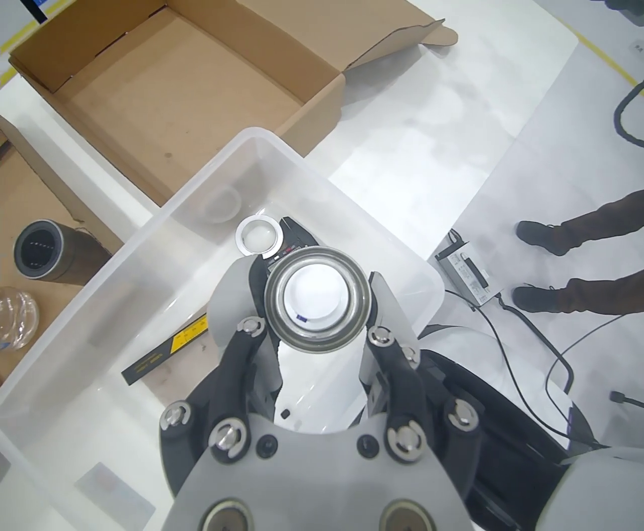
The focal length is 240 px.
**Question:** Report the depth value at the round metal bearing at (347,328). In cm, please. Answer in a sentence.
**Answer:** I'd estimate 10.8 centimeters.

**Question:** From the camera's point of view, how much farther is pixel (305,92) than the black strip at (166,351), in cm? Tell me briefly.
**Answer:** Close to 4.4 centimeters.

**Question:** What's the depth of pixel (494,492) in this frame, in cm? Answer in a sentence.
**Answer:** I'd say 56.3 centimeters.

